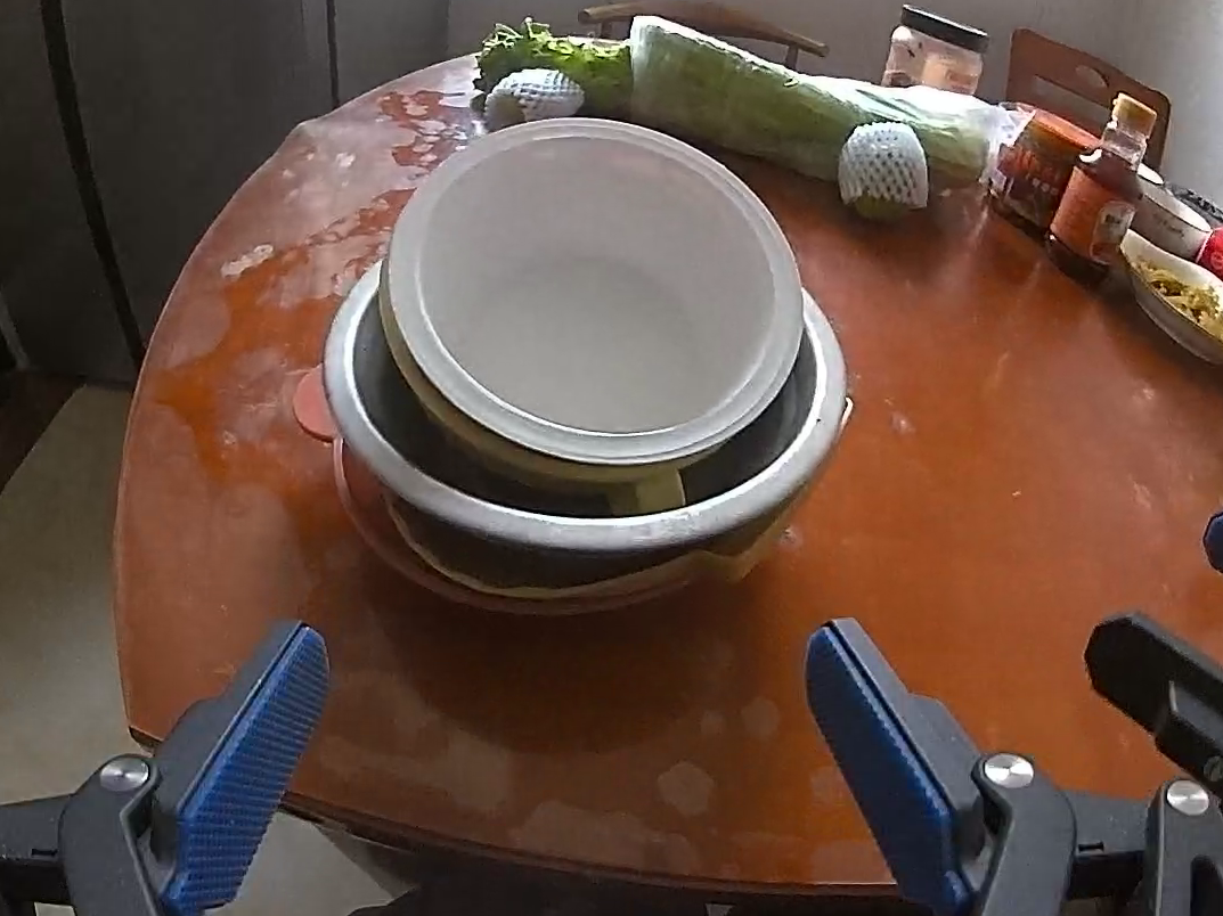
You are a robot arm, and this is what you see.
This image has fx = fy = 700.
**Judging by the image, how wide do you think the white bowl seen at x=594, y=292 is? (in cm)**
10.9

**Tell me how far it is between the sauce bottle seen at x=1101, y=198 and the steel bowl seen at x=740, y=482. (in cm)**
45.1

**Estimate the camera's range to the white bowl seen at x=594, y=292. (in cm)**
20.8

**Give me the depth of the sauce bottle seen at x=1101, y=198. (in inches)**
15.2

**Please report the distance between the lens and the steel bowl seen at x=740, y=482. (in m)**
0.168

